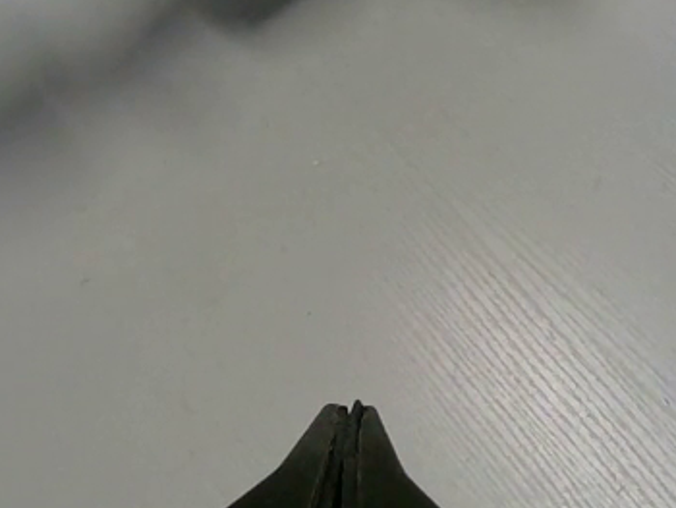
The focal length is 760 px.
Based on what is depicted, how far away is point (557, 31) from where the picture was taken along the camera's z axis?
1.442ft

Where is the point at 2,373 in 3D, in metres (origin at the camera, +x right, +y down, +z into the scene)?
(-0.193, 0.070, 0.442)

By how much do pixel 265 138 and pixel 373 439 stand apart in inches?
13.93

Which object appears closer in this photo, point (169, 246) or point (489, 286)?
point (489, 286)

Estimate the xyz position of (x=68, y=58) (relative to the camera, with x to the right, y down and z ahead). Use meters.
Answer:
(-0.173, -0.125, 0.516)

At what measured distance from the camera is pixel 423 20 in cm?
46.3

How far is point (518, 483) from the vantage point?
0.35m

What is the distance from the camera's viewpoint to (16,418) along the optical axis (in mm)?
430

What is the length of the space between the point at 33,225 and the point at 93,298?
0.07 m

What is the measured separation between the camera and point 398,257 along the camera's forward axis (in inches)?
16.21

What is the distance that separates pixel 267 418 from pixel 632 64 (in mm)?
278

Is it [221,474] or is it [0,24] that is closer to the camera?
[221,474]

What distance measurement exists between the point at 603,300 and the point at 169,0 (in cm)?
33.4

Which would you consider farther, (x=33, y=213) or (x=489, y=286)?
(x=33, y=213)

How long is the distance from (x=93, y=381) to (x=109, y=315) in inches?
1.52

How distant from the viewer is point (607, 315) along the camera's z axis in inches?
14.71

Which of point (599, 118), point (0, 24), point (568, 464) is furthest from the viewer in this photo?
point (0, 24)

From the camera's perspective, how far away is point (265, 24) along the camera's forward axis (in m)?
0.49

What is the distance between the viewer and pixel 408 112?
443 millimetres

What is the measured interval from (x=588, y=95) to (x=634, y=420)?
180 mm

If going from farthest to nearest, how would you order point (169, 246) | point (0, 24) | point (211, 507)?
point (0, 24), point (169, 246), point (211, 507)

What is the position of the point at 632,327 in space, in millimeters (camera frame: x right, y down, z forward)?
(148, 37, 369)

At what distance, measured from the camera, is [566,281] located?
1.264ft
